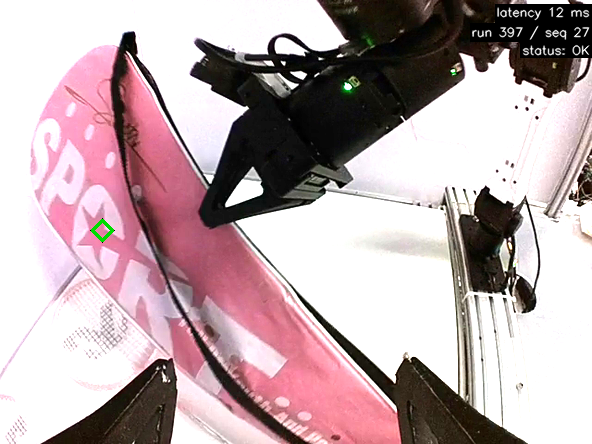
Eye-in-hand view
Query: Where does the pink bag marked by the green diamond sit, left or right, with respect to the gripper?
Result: Left
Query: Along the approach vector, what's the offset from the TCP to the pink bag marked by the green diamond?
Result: Approximately 16.6 cm
